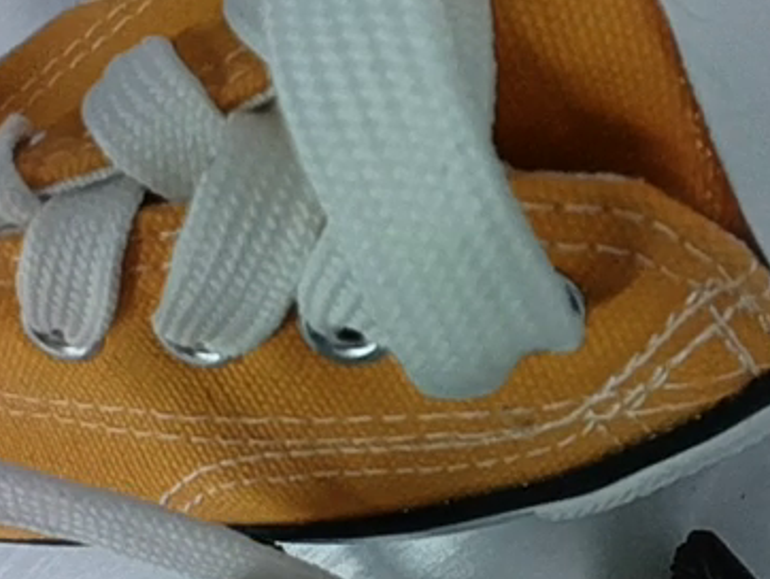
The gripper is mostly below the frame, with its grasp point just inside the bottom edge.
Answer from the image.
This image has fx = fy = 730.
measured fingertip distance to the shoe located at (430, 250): 0.062 m
